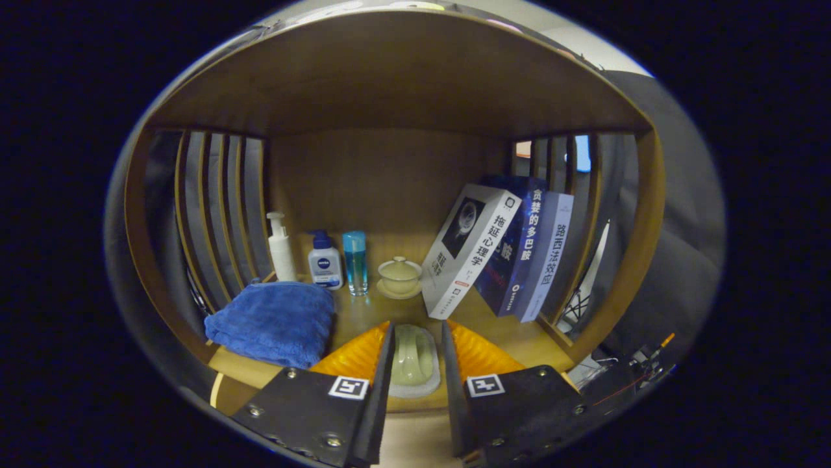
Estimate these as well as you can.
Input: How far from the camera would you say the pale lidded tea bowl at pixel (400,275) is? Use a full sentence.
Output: The z-distance from the camera to the pale lidded tea bowl at pixel (400,275) is 0.362 m.
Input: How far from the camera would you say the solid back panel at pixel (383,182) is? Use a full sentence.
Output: The z-distance from the camera to the solid back panel at pixel (383,182) is 0.404 m.
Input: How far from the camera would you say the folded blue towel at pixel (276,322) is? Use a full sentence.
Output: The z-distance from the camera to the folded blue towel at pixel (276,322) is 0.208 m.
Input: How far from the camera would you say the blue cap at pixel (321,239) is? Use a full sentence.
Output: The z-distance from the camera to the blue cap at pixel (321,239) is 0.361 m.
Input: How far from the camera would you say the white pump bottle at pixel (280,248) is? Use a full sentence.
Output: The z-distance from the camera to the white pump bottle at pixel (280,248) is 0.345 m.
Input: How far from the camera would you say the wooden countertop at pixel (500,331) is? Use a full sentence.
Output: The z-distance from the camera to the wooden countertop at pixel (500,331) is 0.300 m.
